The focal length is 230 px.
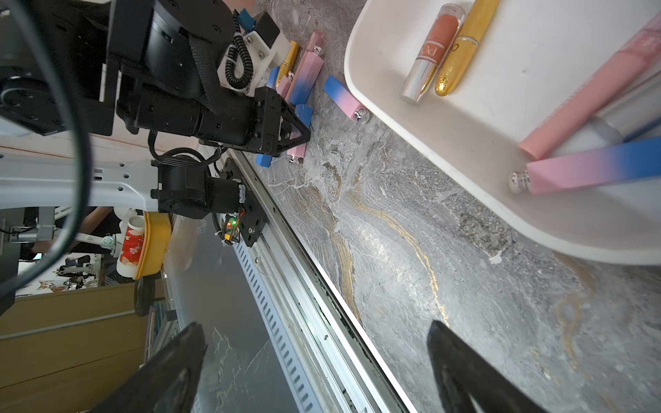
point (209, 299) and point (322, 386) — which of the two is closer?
point (322, 386)

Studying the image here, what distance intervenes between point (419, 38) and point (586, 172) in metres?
0.18

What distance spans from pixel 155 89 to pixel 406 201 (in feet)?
0.79

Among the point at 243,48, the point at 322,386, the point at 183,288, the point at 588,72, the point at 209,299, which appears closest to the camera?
the point at 588,72

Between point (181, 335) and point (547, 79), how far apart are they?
26.3cm

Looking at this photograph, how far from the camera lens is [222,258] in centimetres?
50.7

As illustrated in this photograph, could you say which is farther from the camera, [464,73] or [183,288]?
[183,288]

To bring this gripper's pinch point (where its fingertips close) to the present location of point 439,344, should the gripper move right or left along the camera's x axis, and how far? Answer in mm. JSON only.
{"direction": "right", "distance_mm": 45}

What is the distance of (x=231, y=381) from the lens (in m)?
0.44

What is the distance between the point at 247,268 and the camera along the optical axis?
43.2 centimetres

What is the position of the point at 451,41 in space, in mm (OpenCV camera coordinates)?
(119, -134, 205)

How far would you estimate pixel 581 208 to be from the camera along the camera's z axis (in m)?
0.15

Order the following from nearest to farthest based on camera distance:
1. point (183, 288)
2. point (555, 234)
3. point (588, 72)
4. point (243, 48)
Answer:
point (555, 234) → point (588, 72) → point (243, 48) → point (183, 288)

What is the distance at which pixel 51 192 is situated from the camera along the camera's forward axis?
0.889 feet

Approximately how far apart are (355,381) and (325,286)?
10.2 cm

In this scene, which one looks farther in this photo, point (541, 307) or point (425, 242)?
point (425, 242)

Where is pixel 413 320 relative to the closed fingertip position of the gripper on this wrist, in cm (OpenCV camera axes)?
(9.0, 5.4, 12.5)

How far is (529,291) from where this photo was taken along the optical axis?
16.7 cm

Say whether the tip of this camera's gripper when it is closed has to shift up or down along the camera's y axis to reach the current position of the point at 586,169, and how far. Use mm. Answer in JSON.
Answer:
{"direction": "up", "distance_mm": 70}

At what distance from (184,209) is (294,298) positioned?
0.696 feet

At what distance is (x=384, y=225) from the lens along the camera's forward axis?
9.81 inches

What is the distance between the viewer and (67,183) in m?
0.28

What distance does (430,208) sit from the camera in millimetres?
218

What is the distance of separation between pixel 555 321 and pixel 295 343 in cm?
28.1

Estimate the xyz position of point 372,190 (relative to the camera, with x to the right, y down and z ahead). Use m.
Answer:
(0.061, -0.014, 0.263)

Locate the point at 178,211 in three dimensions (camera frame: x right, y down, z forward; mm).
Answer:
(-217, 11, 359)

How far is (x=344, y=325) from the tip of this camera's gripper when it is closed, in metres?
0.21
